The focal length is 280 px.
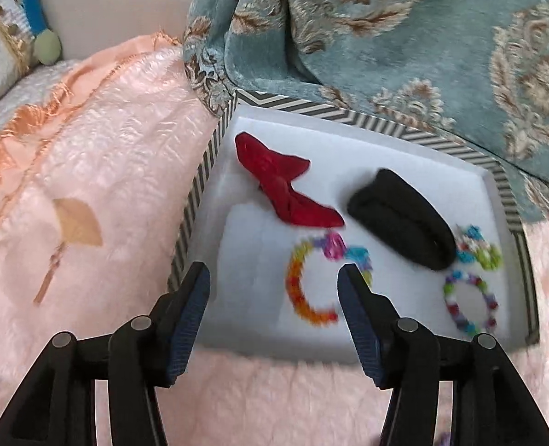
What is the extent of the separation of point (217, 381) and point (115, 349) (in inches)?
4.89

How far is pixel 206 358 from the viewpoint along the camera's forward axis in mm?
173

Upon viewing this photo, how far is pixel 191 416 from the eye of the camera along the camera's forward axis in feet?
0.49

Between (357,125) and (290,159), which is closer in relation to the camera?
(290,159)

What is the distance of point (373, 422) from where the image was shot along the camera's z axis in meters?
0.16

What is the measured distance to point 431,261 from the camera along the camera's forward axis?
20.8 cm

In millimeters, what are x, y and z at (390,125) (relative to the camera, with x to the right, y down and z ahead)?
(120, -99, 264)

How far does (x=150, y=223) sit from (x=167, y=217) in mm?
15

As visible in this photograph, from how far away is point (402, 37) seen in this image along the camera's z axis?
0.813 feet

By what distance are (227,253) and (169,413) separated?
11.8 cm

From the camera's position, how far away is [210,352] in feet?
0.57

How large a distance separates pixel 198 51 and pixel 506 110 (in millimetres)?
393

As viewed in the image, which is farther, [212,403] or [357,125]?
[357,125]

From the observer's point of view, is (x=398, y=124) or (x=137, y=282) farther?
(x=398, y=124)

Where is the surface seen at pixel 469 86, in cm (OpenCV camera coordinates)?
(23.9, -16.0, 25.6)

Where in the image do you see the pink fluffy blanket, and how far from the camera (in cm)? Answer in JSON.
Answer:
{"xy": [92, 177], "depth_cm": 22.8}

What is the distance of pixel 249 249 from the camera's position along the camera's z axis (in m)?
0.18

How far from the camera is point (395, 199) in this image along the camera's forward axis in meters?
0.21
